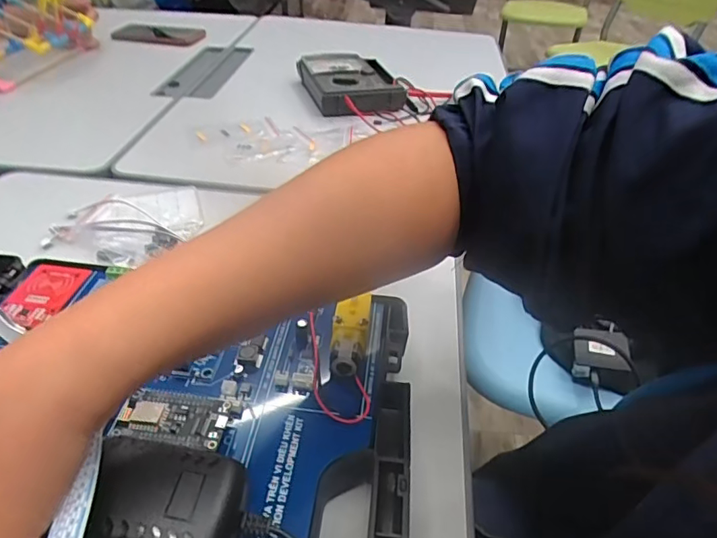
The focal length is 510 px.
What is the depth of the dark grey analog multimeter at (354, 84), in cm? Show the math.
Edges: (307, 92), (400, 84)
Physical span ≈ 13.9 cm
Span in pixels = sqrt((400 - 307)^2 + (92 - 84)^2) = 93 px
Depth = focal length * physical span / span in pixels = 510 * 13.9 / 93 = 76.2 cm
